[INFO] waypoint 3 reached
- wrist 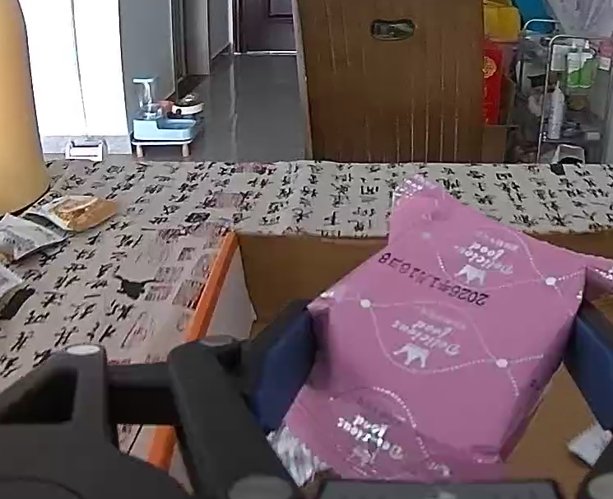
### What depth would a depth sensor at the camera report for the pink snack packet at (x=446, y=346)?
approximately 136 millimeters

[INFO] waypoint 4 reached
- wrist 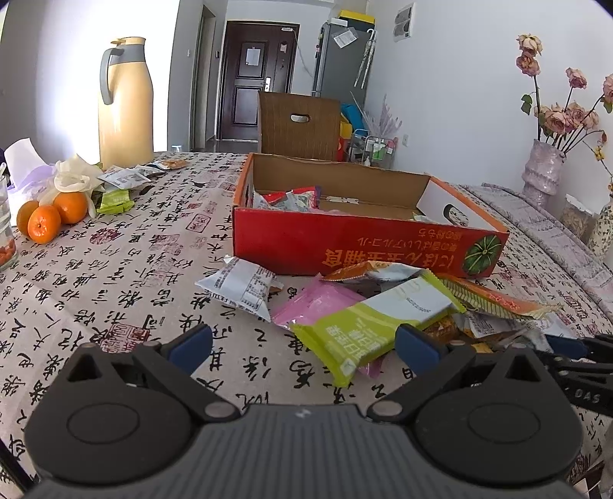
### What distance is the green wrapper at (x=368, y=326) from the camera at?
approximately 185 millimeters

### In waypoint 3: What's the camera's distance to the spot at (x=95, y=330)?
approximately 426 millimeters

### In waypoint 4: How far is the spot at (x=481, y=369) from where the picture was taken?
approximately 75 millimeters

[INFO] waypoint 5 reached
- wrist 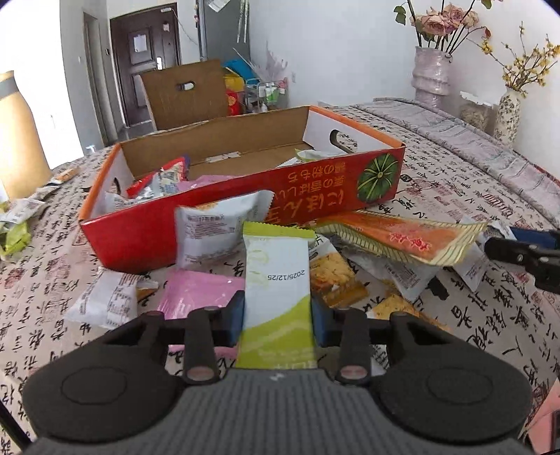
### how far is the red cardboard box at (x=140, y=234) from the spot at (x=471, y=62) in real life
approximately 959 millimeters

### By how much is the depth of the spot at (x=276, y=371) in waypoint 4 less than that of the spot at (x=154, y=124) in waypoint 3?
2594 millimeters

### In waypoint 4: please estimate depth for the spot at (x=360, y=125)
approximately 2494 millimeters

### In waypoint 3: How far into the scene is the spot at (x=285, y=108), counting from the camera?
approximately 3378 millimeters

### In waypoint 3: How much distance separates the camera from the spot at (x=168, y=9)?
approximately 3244 millimeters

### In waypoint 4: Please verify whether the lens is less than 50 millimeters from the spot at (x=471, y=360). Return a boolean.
false

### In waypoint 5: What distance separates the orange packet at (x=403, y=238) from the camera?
approximately 164 millimeters

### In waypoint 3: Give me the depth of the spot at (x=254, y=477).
approximately 69 millimeters

